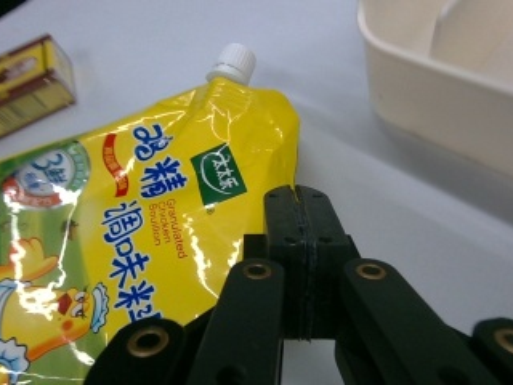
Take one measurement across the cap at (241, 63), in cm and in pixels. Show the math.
True size ≈ 1.9 cm
Endpoints: (219, 61), (254, 65)
Size in pixels = √((254 − 219)² + (65 − 61)²) = 35 px
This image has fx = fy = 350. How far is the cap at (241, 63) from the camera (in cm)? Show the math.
Distance from the camera = focal length × true size ÷ size in pixels = 350 × 1.9 ÷ 35 = 19.0 cm
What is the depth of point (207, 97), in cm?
17.3
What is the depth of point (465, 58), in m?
0.151
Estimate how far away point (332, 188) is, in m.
0.159
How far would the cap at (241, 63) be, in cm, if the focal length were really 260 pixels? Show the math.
Distance from the camera = focal length × true size ÷ size in pixels = 260 × 1.9 ÷ 35 = 14.1 cm
